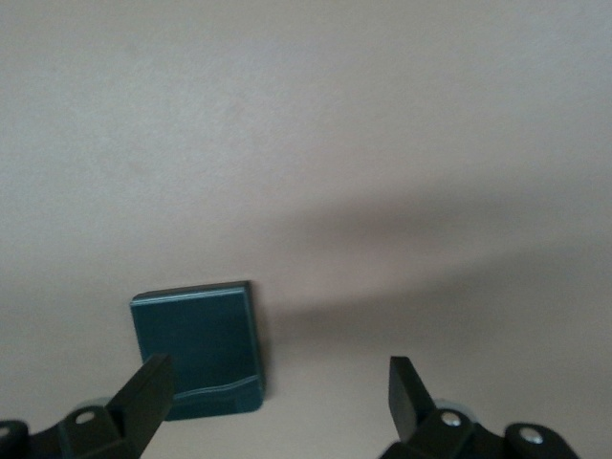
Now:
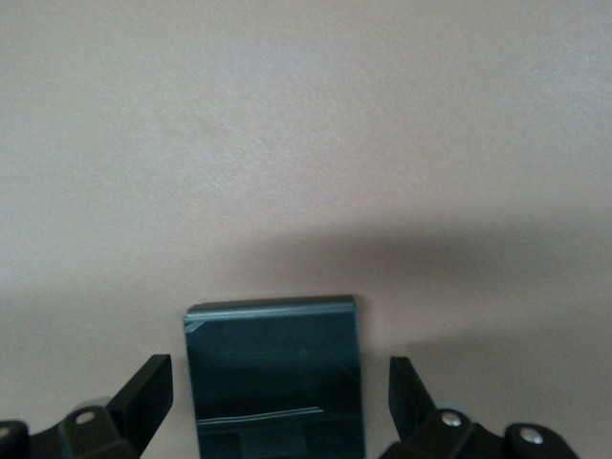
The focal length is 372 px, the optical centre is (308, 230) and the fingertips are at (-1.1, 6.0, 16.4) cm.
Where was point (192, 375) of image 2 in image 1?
[142, 351]
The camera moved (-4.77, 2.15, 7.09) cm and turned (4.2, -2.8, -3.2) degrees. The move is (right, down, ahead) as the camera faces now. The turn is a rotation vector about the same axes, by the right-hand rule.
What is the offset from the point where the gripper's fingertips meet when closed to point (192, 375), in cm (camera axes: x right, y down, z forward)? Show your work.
Match in image 1: (142, 351)
Lens distortion: small
Corrected for the turn = (142, 351) rotated by (-4.2, 2.8, 3.2) degrees = (152, 370)
Disparity in x = 152 - 192 = -40 px
Pixels from centre = 152 - 308 = -156 px
Depth = (focal length * move right - pixels from centre * move ahead) / disparity = (372 * (-4.77) - (-156) * 7.09) / (-40) = (-1774.44 - (-1106.04)) / (-40) = -668.4 / (-40) = 16.7 cm
Right of the camera = (x - centre x) * depth / focal length = (192 - 308) * 16.7 / 372 = -5.2 cm
Down from the camera = (y - centre y) * depth / focal length = (375 - 230) * 16.7 / 372 = 6.5 cm
Offset = (right, down, depth) - fingertips = (-5.2, 6.5, 16.7) - (-1.1, 6.0, 16.4) = (-4.1, 0.5, 0.3) cm
Between the fingers? maybe
